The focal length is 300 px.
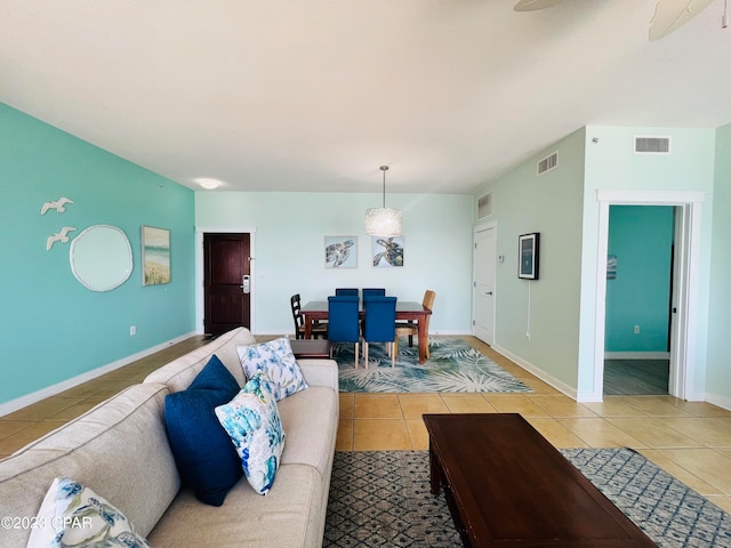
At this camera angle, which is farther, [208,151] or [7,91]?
[208,151]

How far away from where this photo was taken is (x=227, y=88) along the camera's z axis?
225 centimetres

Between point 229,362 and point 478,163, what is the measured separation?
143 inches

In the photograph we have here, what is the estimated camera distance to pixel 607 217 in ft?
9.37

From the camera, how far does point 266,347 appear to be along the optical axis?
6.66 feet

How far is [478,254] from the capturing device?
535cm

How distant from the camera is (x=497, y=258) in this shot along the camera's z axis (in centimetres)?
458

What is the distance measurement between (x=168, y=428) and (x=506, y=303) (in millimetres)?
4188

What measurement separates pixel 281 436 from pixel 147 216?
4.18 m

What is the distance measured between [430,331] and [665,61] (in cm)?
448

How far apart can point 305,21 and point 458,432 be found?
7.63 ft

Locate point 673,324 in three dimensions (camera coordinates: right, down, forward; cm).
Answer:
(306, 50, 303)

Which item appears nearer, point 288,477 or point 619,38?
point 288,477

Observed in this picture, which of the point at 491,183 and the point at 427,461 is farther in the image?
the point at 491,183

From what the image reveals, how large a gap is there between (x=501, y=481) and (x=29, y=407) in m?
3.81

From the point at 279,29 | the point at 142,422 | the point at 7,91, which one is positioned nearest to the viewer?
the point at 142,422

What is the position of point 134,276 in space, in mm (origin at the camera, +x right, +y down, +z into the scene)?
(-2996, 37, 3947)

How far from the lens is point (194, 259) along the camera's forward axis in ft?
17.7

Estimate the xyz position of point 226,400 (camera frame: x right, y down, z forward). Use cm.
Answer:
(-58, 53, 127)

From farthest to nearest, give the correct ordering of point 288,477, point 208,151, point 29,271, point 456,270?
1. point 456,270
2. point 208,151
3. point 29,271
4. point 288,477

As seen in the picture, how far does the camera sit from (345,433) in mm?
2324

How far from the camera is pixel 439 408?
9.01 feet

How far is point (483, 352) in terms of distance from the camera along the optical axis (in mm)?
4500
